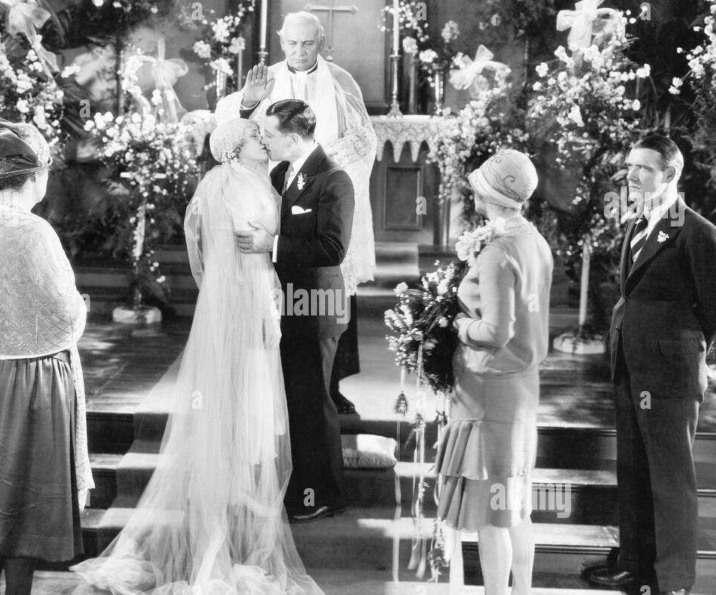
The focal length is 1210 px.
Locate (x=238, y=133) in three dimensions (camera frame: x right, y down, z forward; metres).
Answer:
(-0.45, -0.62, 4.58)

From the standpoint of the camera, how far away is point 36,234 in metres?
4.06

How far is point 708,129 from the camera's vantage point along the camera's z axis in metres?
6.50

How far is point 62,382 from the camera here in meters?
4.16

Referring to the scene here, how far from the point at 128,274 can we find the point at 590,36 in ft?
9.99

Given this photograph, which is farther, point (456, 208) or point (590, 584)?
point (456, 208)

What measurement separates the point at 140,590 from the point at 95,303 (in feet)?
10.2

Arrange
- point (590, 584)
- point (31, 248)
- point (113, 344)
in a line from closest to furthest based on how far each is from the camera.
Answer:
point (31, 248) → point (590, 584) → point (113, 344)

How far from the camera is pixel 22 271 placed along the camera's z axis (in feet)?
13.3

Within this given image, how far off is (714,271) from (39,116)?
12.0 ft

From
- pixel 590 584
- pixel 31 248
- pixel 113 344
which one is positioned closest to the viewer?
pixel 31 248

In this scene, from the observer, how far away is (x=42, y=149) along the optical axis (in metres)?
4.12

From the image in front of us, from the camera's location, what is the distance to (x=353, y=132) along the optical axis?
209 inches

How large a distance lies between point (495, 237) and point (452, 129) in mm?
3227

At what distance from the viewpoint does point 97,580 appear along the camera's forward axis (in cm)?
459

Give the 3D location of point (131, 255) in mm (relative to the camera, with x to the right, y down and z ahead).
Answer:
(-1331, -249, 7094)

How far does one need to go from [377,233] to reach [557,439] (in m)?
2.38

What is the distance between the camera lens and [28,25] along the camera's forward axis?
21.7 ft

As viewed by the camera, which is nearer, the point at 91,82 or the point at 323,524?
the point at 323,524

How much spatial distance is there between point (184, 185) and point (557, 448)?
2944 mm

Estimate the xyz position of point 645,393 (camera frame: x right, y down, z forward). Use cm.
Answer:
(110, 37, 465)

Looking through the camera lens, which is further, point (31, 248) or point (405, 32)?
point (405, 32)

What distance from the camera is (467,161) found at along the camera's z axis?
23.5 ft
